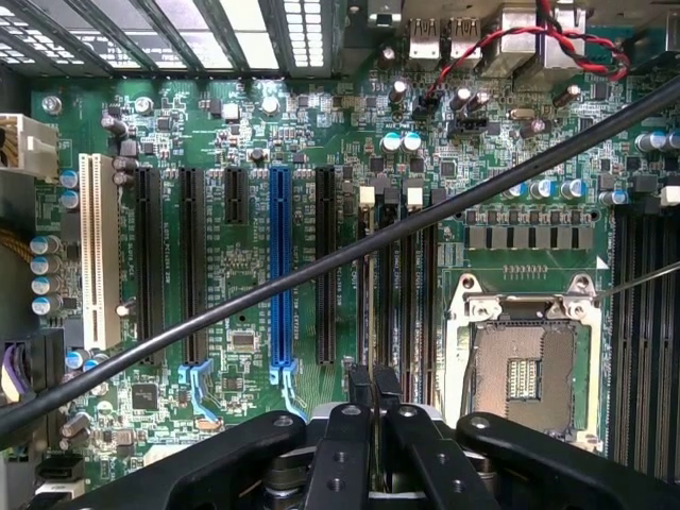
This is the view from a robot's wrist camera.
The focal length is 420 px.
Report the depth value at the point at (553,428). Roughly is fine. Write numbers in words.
two hundred three millimetres
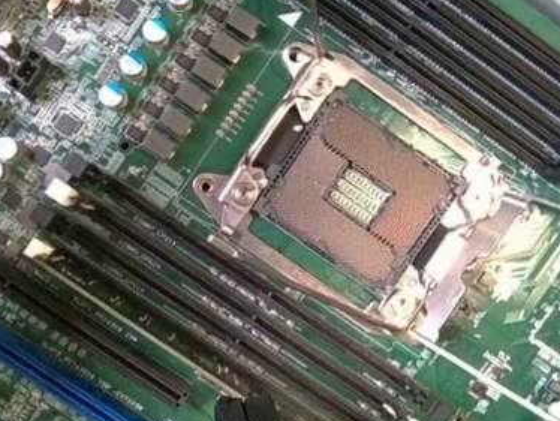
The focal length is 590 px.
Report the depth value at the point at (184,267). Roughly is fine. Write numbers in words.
two hundred eight millimetres
